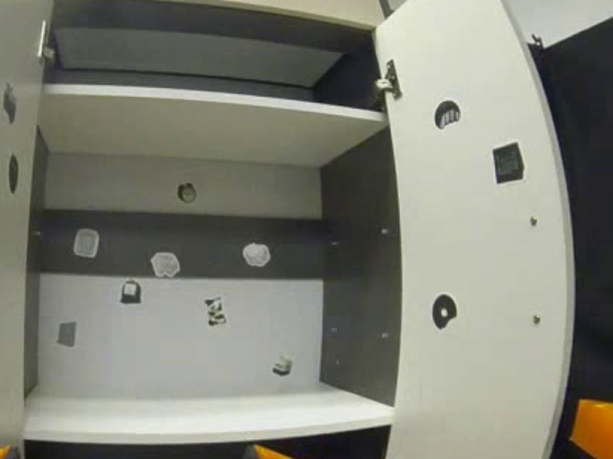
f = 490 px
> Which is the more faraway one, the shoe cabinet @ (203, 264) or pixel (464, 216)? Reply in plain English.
the shoe cabinet @ (203, 264)
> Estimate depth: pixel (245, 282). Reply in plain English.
That's 0.794 m.
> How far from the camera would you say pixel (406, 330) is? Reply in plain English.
The depth is 0.586 m.
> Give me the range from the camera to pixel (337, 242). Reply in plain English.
The camera is 0.800 m from pixel (337, 242).
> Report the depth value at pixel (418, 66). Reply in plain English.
Looks like 0.579 m.
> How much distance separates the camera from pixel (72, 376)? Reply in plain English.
The camera is 0.663 m from pixel (72, 376).
